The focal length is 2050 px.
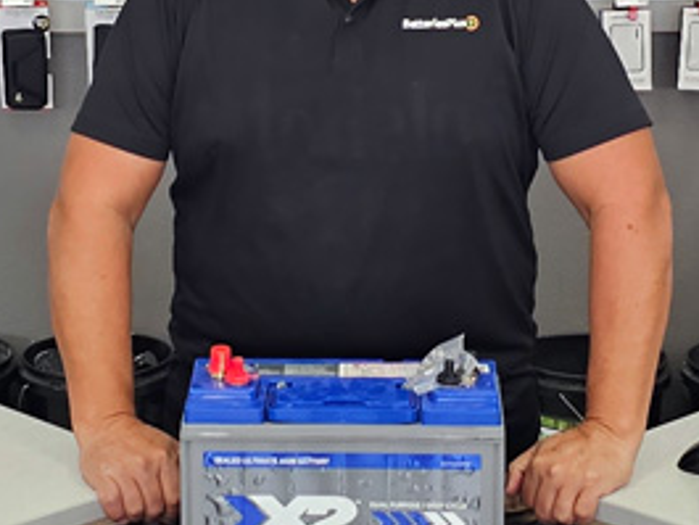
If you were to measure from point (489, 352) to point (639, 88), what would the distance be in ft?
6.22

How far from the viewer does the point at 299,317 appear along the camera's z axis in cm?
307

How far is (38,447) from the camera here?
2869mm

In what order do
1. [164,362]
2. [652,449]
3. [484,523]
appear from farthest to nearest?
[164,362] → [652,449] → [484,523]

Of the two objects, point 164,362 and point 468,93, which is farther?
point 164,362

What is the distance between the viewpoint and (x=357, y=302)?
305 centimetres

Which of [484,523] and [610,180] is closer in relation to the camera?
[484,523]

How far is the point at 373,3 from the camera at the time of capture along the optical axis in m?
3.00

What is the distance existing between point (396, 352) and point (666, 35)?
2073 mm

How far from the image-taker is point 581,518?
264 cm

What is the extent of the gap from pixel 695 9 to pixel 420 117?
2023mm

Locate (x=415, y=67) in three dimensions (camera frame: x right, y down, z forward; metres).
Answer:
(0.10, -0.28, 2.99)

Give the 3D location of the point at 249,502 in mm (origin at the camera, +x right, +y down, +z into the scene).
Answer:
(-115, 275, 2378)

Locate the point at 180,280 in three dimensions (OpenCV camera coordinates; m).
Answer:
(-0.26, 0.03, 3.18)

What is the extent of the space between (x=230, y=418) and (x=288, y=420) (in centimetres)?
7

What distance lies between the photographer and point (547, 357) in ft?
16.6

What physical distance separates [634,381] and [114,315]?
75 cm

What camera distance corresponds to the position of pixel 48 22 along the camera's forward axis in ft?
16.0

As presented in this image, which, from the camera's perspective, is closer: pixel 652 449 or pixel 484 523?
pixel 484 523

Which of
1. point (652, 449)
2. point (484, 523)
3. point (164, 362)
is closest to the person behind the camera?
point (484, 523)

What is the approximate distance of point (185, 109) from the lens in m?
3.02

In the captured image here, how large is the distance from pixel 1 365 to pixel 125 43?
204 cm

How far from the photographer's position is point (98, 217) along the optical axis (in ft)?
9.85
